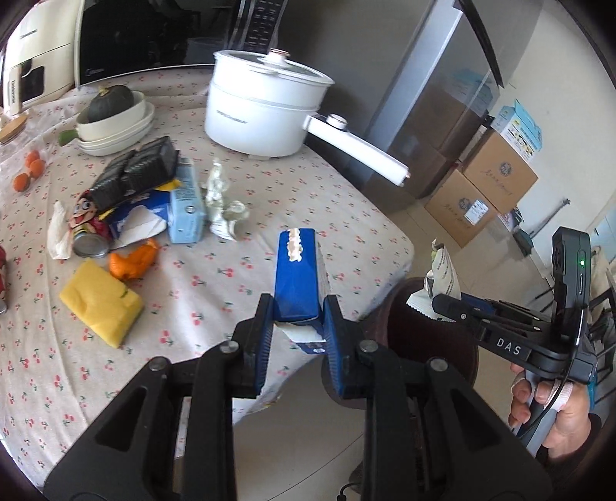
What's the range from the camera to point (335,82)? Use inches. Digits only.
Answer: 20.8
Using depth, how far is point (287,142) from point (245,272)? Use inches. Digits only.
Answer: 10.7
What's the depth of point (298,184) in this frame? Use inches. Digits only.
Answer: 16.3
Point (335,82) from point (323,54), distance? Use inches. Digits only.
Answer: 4.2
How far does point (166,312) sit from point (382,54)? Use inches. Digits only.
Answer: 25.1
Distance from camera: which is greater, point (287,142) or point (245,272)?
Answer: point (287,142)
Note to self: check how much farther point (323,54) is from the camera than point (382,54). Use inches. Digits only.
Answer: 4.7
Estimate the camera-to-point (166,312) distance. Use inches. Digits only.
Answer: 8.6
